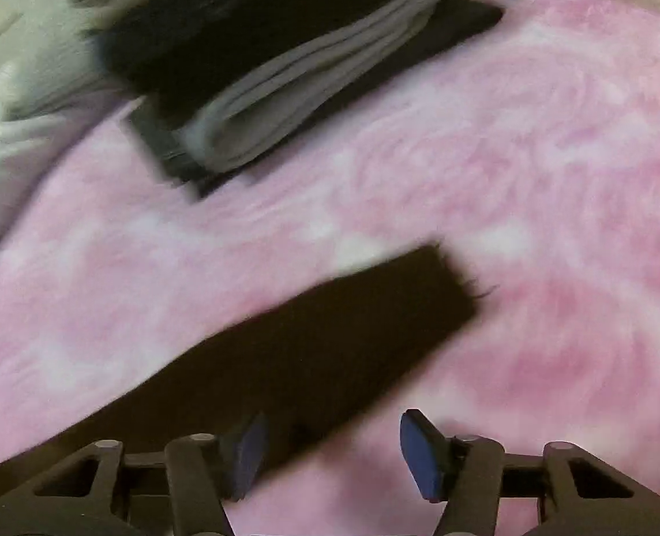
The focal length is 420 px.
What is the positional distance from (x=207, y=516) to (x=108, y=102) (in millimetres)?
634

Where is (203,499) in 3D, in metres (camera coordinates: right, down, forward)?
(-0.022, 0.040, 0.064)

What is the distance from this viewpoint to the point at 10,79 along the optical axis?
0.472 m

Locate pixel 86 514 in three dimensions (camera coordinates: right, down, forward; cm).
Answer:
(-4.1, 4.0, 5.3)

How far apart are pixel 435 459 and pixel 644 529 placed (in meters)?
0.053

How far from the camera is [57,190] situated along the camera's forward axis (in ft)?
1.749

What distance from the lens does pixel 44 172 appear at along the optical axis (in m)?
0.533

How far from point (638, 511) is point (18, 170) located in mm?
720

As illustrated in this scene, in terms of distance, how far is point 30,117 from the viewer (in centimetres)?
49.6

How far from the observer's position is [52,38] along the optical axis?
18.40 inches

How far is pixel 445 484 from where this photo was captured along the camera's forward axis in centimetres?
8.5

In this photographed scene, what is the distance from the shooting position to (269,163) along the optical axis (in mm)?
354

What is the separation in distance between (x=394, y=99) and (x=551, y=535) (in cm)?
33.7

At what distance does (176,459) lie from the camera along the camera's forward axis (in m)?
0.077

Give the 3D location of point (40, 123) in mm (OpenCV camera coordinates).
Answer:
(-433, -230, 505)

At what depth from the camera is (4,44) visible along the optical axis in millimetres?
467
